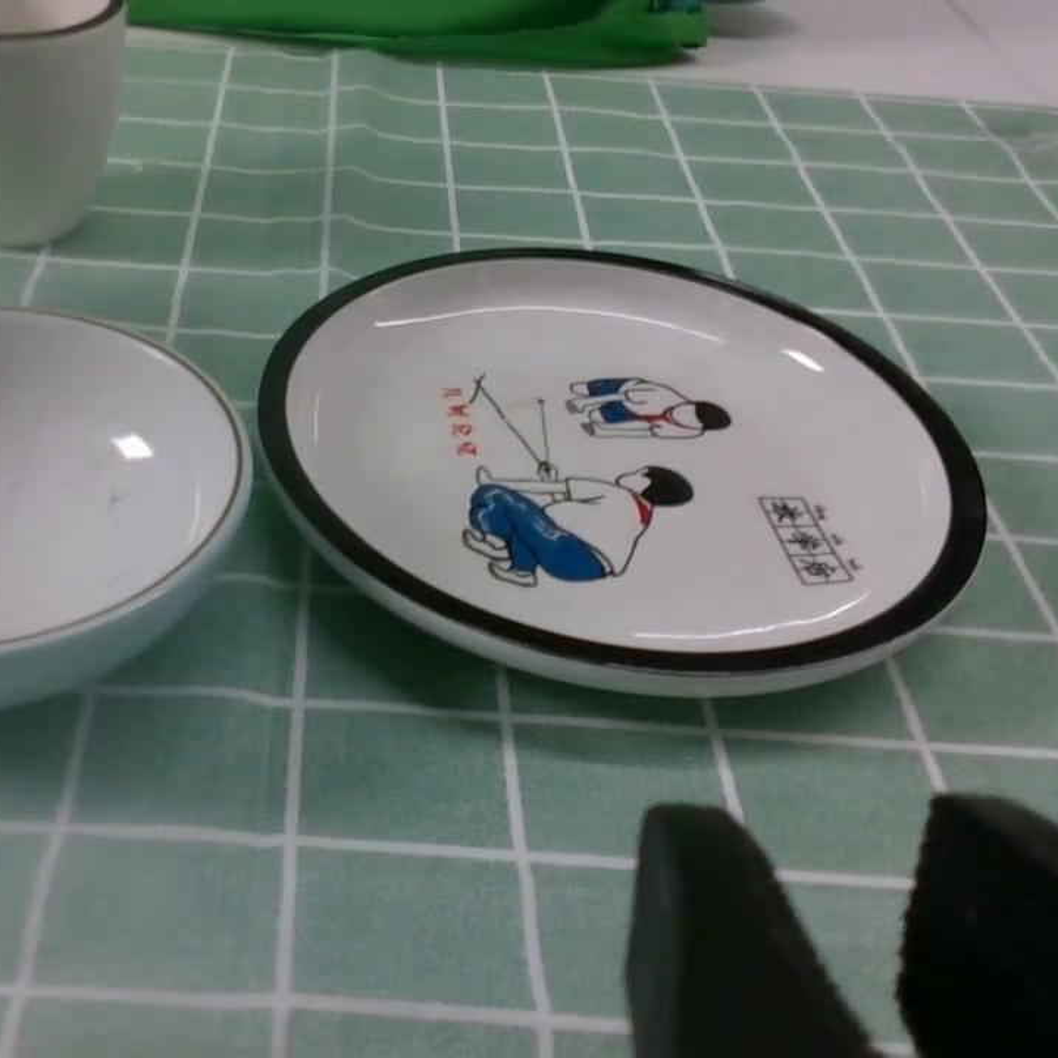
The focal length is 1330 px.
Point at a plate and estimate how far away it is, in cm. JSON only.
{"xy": [616, 468], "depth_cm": 38.1}
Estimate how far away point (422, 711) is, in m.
0.314
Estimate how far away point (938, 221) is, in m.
0.527
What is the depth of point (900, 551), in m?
0.350
